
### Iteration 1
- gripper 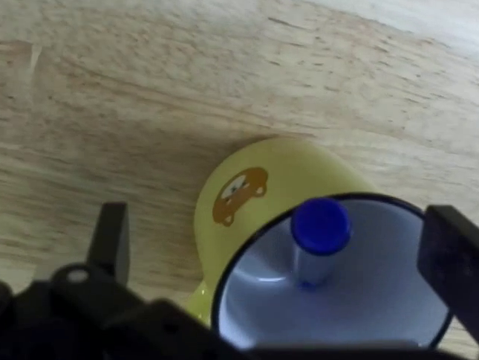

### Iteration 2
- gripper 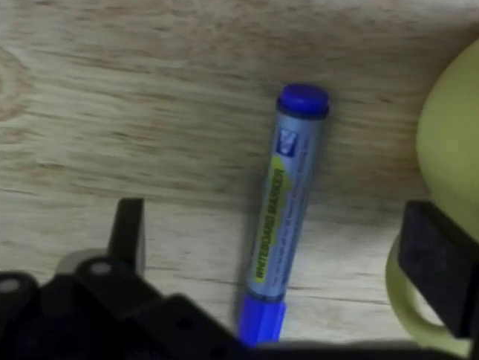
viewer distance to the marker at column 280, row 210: 0.219m
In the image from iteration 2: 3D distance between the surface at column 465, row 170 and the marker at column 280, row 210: 0.069m
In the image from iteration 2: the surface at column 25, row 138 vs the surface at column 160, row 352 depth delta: 0.115m
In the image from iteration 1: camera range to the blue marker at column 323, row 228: 0.193m
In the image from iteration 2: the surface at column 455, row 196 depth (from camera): 0.185m
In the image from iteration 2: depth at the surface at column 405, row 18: 0.197m
